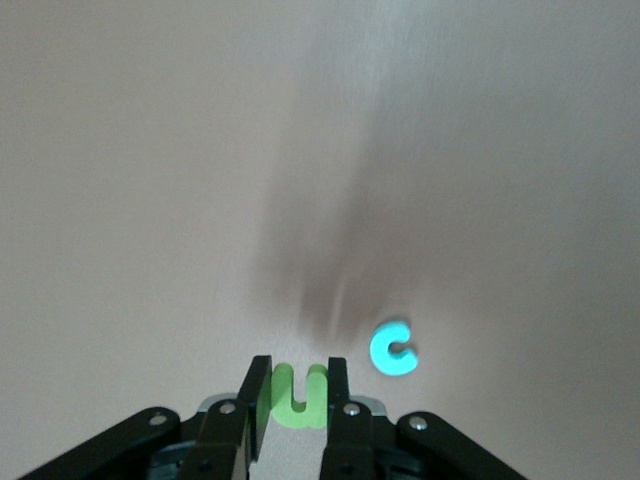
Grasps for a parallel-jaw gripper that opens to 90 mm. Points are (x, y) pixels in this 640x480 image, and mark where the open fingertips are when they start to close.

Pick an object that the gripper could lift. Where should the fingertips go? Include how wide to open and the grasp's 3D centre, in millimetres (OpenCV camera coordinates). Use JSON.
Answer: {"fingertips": [[350, 352], [434, 341]], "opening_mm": 44, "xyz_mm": [36, 53, 200]}

